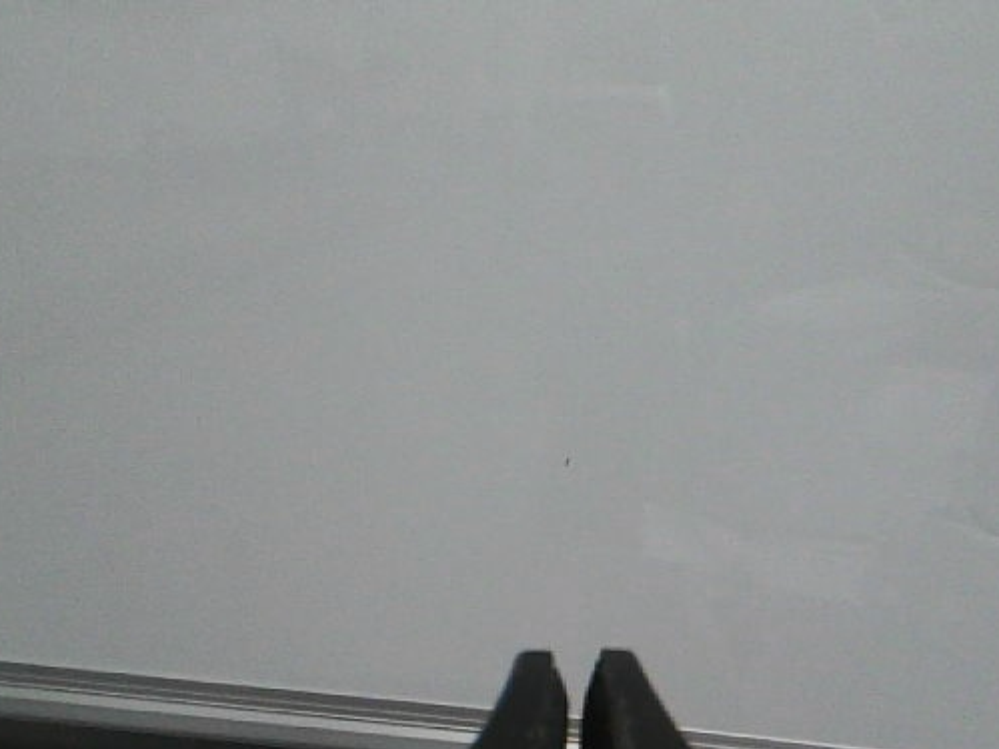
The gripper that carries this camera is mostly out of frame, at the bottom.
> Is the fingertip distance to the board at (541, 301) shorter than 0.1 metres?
No
